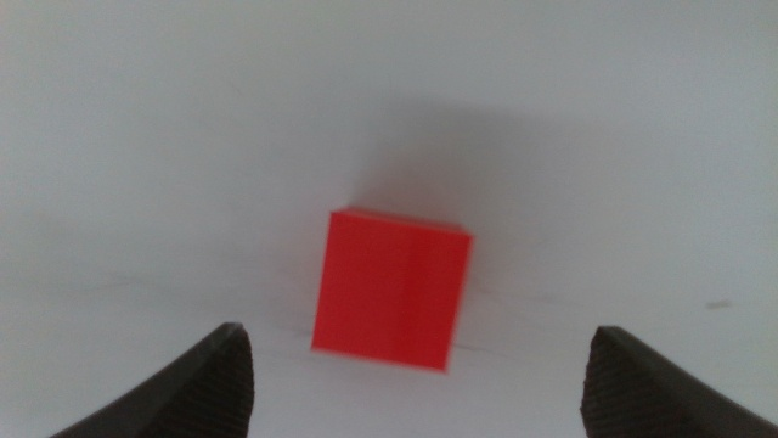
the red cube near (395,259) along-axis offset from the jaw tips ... 62 millimetres.
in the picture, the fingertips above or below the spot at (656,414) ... Above.
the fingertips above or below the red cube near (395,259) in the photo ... Below.
